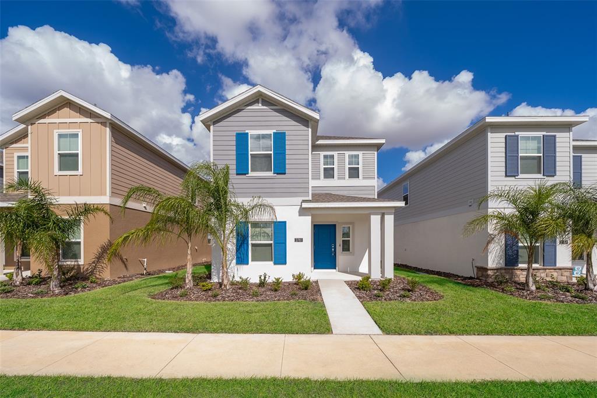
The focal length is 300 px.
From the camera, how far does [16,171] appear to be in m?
14.8

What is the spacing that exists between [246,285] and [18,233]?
7361 mm

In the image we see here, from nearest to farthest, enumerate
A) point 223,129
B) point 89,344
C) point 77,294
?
point 89,344, point 77,294, point 223,129

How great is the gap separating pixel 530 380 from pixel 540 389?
0.80 feet

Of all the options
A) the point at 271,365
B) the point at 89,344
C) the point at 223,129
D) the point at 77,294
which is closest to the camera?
the point at 271,365

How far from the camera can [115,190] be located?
1189 cm

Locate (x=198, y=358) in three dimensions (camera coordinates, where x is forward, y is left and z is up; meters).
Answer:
(4.84, 1.63, -2.59)

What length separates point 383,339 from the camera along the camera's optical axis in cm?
577

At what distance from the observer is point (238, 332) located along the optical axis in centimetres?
602

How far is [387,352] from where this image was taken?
16.9ft

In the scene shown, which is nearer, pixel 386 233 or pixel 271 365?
pixel 271 365

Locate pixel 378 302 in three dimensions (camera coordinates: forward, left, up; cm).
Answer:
(833, -224, -288)

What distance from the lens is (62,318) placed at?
6844 mm

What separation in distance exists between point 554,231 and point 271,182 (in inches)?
361

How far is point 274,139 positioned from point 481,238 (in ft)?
30.4

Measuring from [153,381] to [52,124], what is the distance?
11983 mm

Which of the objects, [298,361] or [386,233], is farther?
[386,233]

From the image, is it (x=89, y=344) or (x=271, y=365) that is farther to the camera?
(x=89, y=344)

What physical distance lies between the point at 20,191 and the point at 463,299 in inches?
569

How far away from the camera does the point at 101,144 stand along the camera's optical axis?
1145 cm

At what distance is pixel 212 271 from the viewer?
11.1 metres

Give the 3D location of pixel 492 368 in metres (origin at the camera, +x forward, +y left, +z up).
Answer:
(4.54, -2.96, -2.58)

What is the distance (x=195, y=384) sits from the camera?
158 inches
